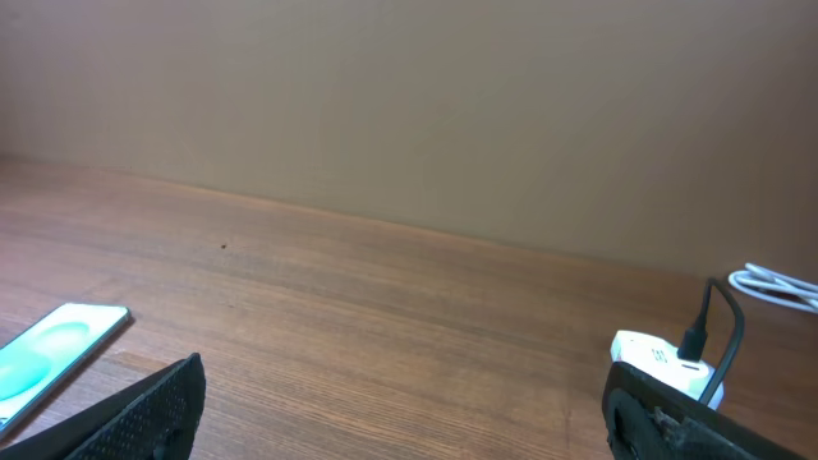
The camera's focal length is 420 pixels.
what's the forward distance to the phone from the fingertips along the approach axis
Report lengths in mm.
192 millimetres.

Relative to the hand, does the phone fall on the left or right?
I'd say left.

